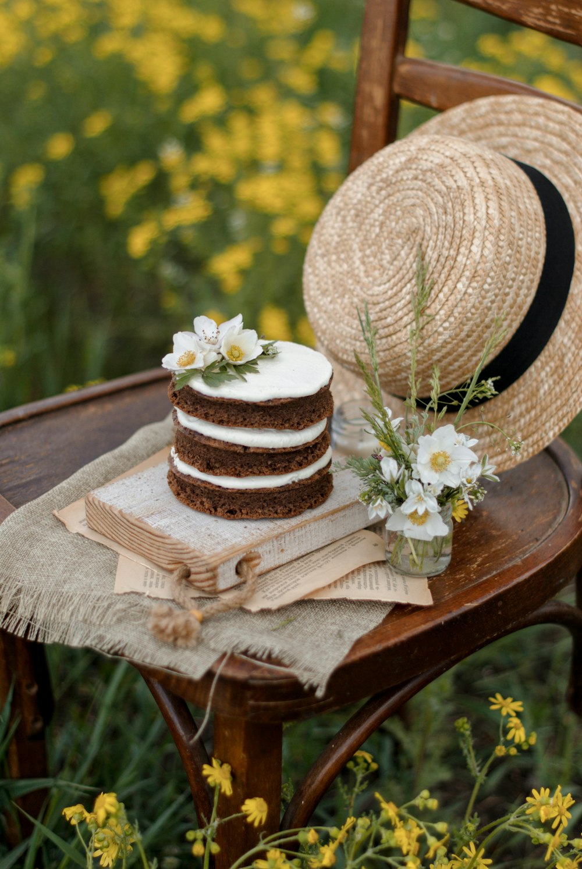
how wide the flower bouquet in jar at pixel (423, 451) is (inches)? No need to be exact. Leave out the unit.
5
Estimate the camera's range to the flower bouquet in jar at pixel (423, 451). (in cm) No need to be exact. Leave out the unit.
97
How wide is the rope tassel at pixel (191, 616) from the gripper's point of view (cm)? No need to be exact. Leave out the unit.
4
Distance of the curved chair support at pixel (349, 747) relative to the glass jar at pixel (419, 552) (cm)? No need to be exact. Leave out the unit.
16
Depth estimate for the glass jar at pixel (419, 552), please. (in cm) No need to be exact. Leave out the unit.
103
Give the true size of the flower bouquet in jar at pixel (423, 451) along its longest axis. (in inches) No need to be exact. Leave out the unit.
9
